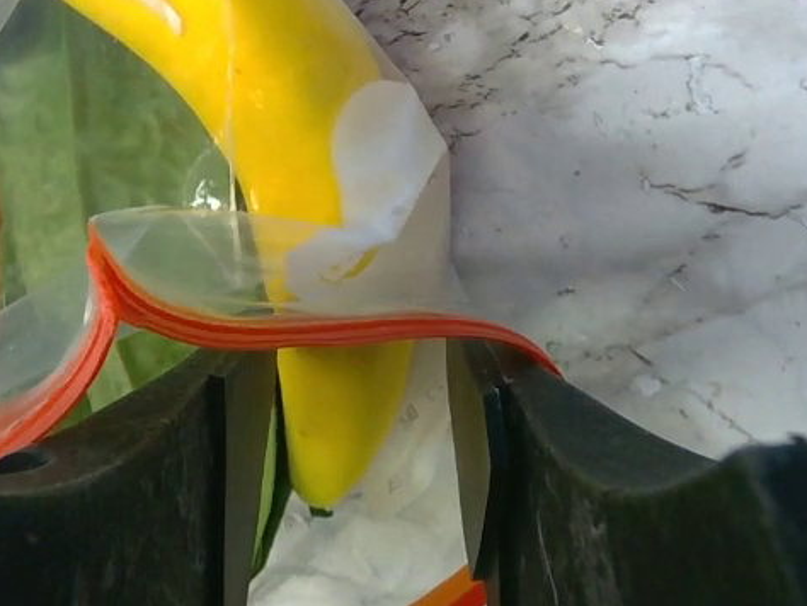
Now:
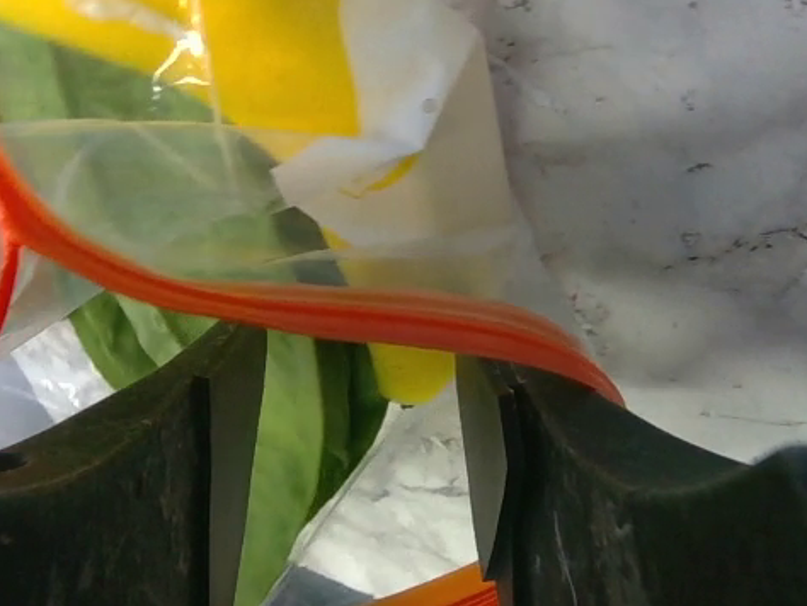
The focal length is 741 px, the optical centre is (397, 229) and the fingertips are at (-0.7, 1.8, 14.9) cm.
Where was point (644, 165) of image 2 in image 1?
[526, 285]
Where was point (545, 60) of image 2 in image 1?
[462, 193]
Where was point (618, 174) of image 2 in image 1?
[506, 289]
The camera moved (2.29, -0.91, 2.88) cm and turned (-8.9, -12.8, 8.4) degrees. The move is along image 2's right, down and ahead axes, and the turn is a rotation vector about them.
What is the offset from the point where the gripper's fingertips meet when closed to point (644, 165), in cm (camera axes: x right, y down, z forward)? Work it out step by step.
Match in image 1: (526, 285)
Lens distortion: small
With the camera's turn undone = (526, 285) rotated by (8.9, 12.8, -8.4) degrees = (706, 136)
Parallax in x = 706 - 644 = 62 px
Pixels from centre = 706 - 397 = 309 px
Depth = (focal length * move right - pixels from centre * move ahead) / parallax = (741 * 2.29 - 309 * 2.88) / 62 = (1696.89 - 889.92) / 62 = 806.97 / 62 = 13.0 cm
Right of the camera = (x - centre x) * depth / focal length = (644 - 397) * 13.0 / 741 = 4.3 cm
Down from the camera = (y - centre y) * depth / focal length = (165 - 229) * 13.0 / 741 = -1.1 cm
From the fingertips = (right, down, depth) - fingertips = (4.3, -1.1, 13.0) - (-0.7, 1.8, 14.9) = (5.0, -2.9, -1.9) cm
Would the fingertips close on that exact spot? no
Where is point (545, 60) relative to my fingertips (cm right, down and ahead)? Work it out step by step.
Match in image 1: (462, 193)
Lens distortion: small
With the camera's turn undone = (462, 193) rotated by (8.9, 12.8, -8.4) degrees = (623, 49)
Parallax in x = 623 - 545 = 78 px
Pixels from centre = 623 - 397 = 226 px
Depth = (focal length * move right - pixels from centre * move ahead) / parallax = (741 * 2.29 - 226 * 2.88) / 78 = (1696.89 - 650.88) / 78 = 1046.01 / 78 = 13.4 cm
Right of the camera = (x - centre x) * depth / focal length = (545 - 397) * 13.4 / 741 = 2.7 cm
Down from the camera = (y - centre y) * depth / focal length = (60 - 229) * 13.4 / 741 = -3.1 cm
From the fingertips = (right, down, depth) - fingertips = (2.7, -3.1, 13.4) - (-0.7, 1.8, 14.9) = (3.4, -4.9, -1.5) cm
Would the fingertips close on that exact spot? no
